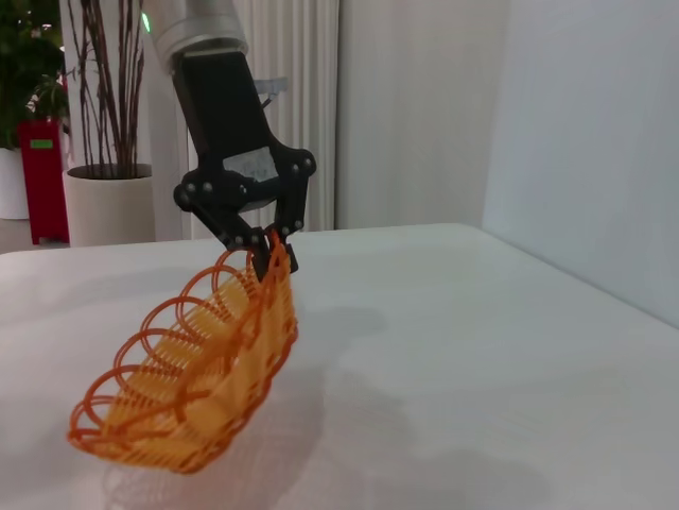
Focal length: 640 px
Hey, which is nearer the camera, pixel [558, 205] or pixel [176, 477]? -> pixel [176, 477]
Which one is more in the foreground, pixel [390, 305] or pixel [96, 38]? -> pixel [390, 305]
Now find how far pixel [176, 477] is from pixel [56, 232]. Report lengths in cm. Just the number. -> 272
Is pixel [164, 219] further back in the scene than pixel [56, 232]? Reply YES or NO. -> NO.
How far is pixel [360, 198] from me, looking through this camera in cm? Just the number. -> 180
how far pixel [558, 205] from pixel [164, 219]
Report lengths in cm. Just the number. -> 150
